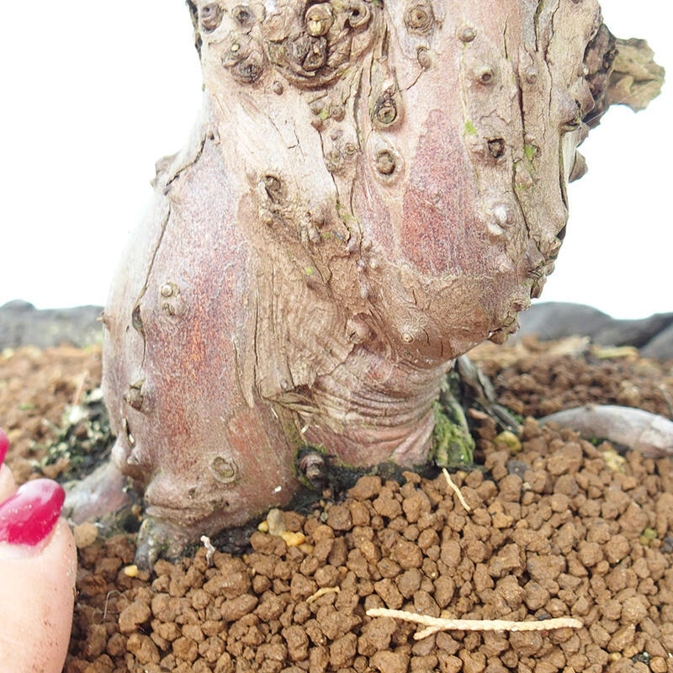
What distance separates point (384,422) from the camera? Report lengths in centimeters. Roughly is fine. 26 cm
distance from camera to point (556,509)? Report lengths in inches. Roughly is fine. 10 in
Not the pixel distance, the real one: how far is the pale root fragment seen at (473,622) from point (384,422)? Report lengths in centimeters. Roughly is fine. 5 cm
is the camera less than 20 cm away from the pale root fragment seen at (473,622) No
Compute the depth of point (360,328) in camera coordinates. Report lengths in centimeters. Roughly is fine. 24 cm
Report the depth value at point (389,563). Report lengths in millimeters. 249 mm
